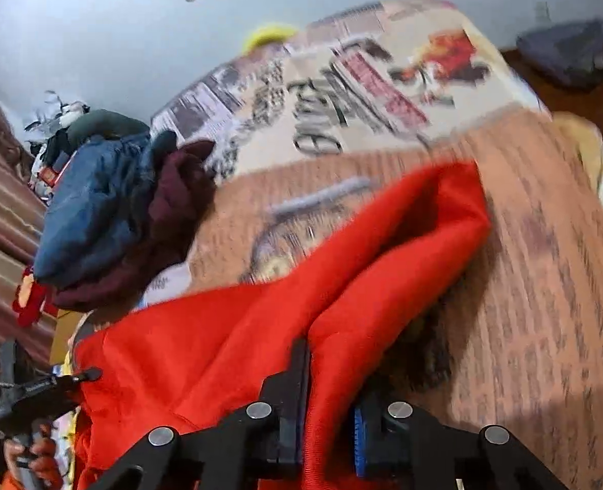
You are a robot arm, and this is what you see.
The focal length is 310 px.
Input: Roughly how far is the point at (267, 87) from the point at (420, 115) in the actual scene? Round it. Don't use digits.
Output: thirty-one centimetres
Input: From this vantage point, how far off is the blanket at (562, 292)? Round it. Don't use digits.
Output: twelve centimetres
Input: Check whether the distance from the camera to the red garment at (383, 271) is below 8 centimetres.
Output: nope
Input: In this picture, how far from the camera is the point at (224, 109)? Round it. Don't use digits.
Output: sixty-two centimetres
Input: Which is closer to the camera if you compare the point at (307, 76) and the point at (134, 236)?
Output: the point at (134, 236)
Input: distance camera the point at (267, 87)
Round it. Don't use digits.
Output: fifty-four centimetres
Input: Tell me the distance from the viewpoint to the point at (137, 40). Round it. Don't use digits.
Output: one hundred fifteen centimetres
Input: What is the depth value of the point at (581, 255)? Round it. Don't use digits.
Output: thirteen centimetres
